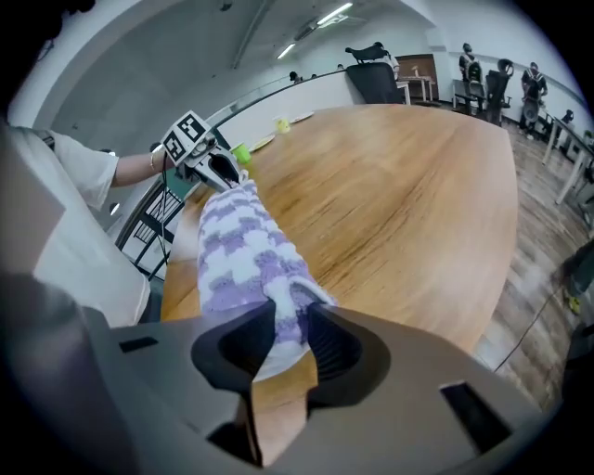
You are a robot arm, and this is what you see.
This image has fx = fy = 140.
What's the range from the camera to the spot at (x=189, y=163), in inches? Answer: 9.2 inches
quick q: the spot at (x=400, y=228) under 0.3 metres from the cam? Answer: yes
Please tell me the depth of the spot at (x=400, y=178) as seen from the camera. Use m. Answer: 0.161 metres
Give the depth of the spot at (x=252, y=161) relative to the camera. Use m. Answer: 0.486 metres
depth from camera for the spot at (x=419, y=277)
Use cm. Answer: 9.9 centimetres
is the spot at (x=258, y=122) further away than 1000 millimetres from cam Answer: no
